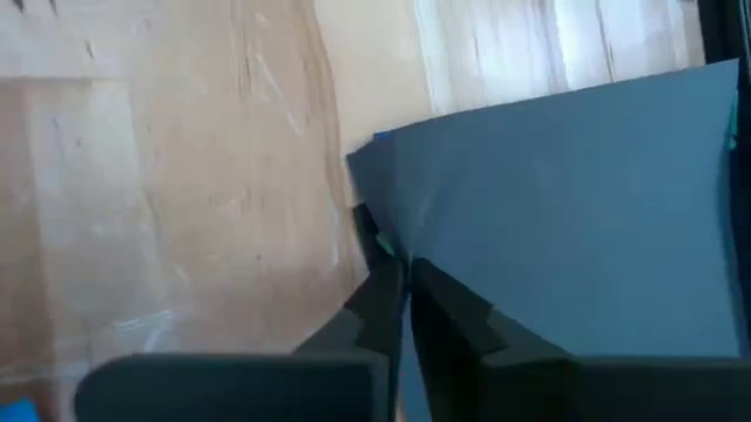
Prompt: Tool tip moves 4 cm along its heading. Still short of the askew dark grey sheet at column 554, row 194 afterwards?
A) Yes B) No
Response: A

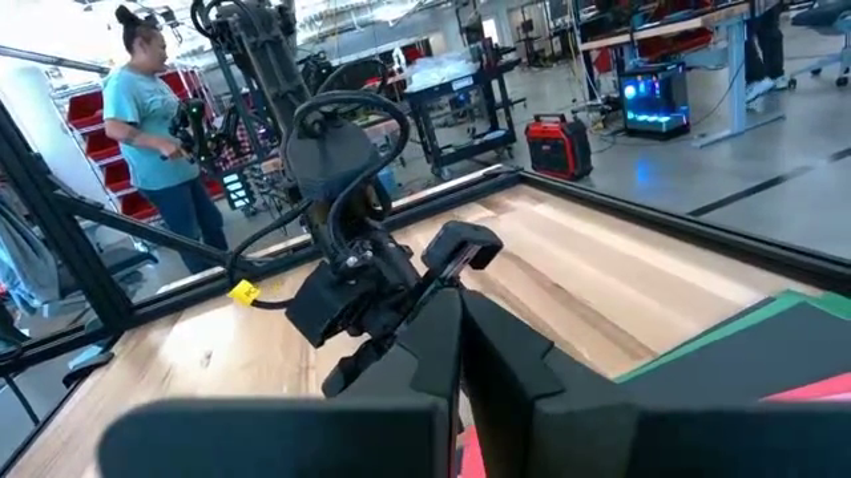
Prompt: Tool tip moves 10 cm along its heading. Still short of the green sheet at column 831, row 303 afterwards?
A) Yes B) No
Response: A

